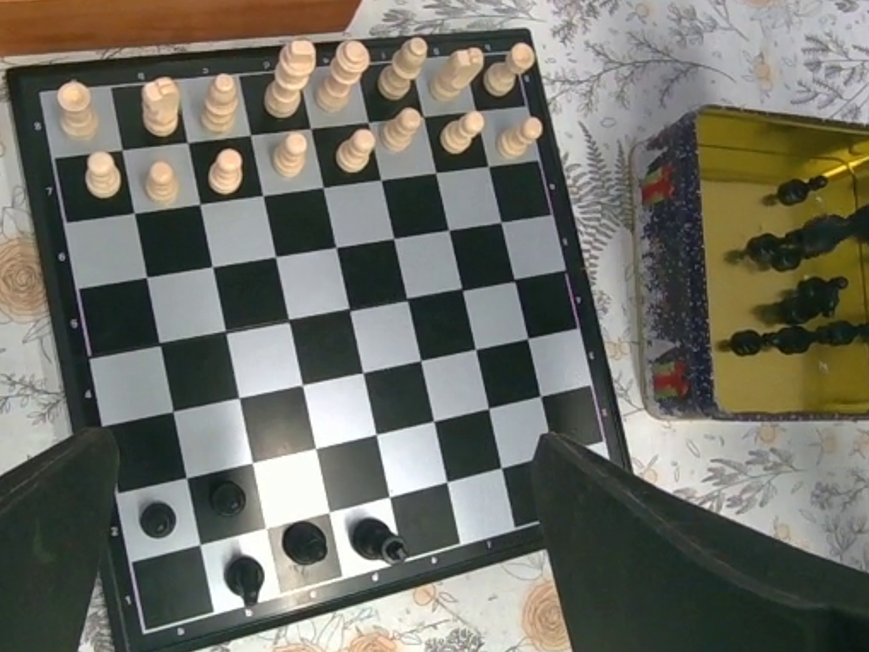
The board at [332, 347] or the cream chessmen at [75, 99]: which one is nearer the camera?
cream chessmen
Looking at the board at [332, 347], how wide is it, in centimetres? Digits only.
27.6
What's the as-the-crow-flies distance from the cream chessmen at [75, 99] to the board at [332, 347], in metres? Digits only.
0.162
